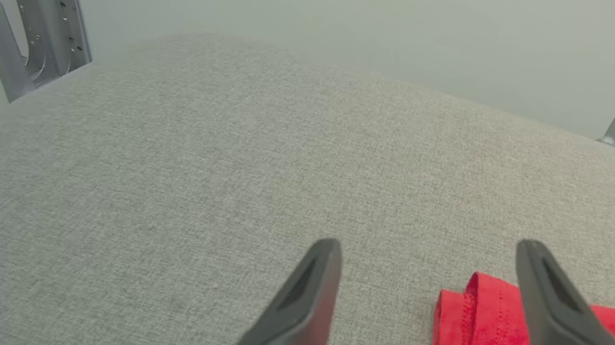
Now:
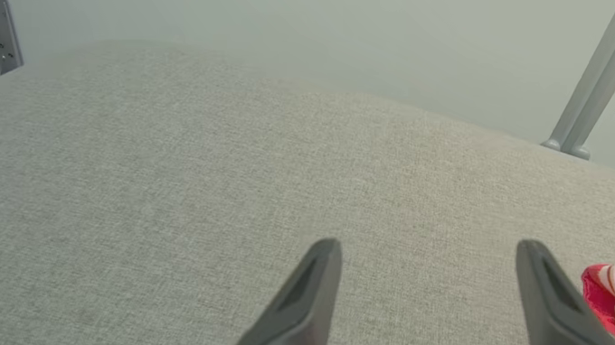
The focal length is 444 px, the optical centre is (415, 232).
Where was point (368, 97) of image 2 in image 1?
[430, 92]
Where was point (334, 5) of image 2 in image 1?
out of view
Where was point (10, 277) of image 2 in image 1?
[103, 264]
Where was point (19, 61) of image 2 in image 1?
[87, 55]
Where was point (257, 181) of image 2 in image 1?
[329, 175]
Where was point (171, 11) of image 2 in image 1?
[231, 6]
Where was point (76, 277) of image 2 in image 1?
[164, 265]
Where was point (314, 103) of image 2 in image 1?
[378, 97]
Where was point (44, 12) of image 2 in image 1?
[111, 7]
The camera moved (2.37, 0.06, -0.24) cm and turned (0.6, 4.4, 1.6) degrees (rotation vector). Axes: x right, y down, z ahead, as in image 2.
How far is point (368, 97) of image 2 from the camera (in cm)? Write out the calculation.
In image 1: (430, 92)
Lens distortion: small
Corrected for the turn = (430, 92) rotated by (-0.6, -4.4, -1.6) degrees = (392, 97)
Parallax in x = 392 − 368 = 24 px
Pixels from centre = 392 − 415 = -23 px
Depth = (focal length × move right − pixels from centre × move ahead) / parallax = (444 × 2.37 − (-23) × (-0.24)) / 24 = (1052.28 − 5.52) / 24 = 1046.76 / 24 = 43.6 cm
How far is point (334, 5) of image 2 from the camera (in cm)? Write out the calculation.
In image 1: out of view, so can't triangulate
Depth by eye ≈ 65.9 cm
